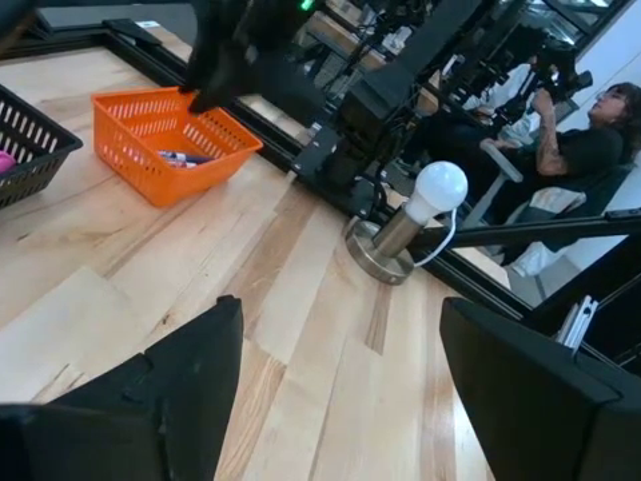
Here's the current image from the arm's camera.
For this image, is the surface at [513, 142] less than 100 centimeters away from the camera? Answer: Nope.
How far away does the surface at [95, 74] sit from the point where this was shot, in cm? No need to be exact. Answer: 51 centimeters.
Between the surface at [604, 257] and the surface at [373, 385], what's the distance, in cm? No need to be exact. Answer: 38 centimeters.
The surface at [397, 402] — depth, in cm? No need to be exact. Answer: 40 centimeters.
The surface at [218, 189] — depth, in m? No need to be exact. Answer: 0.48 meters.
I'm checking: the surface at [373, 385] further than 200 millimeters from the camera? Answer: Yep.
